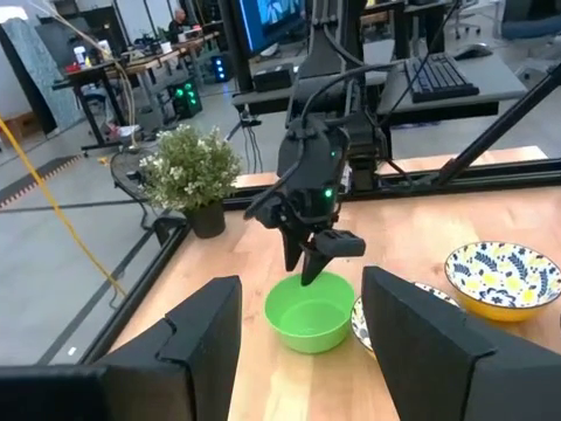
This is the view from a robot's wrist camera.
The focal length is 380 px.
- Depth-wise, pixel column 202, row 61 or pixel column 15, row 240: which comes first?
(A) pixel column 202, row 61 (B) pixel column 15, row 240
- B
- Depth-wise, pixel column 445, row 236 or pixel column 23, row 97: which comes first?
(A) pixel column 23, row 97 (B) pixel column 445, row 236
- B
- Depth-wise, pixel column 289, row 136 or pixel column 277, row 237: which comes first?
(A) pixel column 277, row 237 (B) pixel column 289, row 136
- B
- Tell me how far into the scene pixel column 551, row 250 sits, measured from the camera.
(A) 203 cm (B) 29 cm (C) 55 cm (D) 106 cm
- C
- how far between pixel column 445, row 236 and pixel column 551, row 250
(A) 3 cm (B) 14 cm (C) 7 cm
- B
